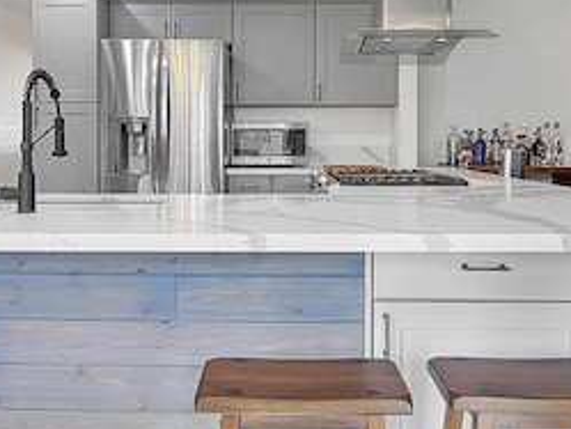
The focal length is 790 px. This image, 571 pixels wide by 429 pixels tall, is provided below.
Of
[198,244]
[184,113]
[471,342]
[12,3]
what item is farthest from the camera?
[12,3]

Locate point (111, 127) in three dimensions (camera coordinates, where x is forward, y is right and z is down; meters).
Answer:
(5.22, -1.17, -0.59)

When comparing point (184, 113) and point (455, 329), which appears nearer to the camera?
point (455, 329)

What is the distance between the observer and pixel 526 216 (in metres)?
2.03

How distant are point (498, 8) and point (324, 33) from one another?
133 centimetres

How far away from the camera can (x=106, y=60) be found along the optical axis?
16.8 feet

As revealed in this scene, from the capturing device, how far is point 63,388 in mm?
2064

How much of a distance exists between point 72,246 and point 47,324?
1.32 ft

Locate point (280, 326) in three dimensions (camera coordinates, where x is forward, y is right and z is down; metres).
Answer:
(2.05, -0.01, 0.28)

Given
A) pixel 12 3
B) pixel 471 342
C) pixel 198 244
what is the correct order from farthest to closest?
pixel 12 3
pixel 471 342
pixel 198 244

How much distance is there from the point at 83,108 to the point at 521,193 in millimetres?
3215

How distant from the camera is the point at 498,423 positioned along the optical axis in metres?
1.59

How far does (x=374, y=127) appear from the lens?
19.2ft

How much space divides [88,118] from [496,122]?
9.52ft

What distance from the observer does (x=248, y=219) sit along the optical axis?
202cm

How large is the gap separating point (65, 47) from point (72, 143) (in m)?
0.64

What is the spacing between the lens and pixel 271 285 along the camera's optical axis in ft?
6.69

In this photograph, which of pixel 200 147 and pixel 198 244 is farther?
pixel 200 147

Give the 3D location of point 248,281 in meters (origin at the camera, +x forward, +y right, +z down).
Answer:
(2.04, -0.09, 0.17)

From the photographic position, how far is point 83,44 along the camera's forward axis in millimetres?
5112

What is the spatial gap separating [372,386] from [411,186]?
1879mm

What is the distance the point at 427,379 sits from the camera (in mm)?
2052

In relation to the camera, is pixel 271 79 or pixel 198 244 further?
pixel 271 79
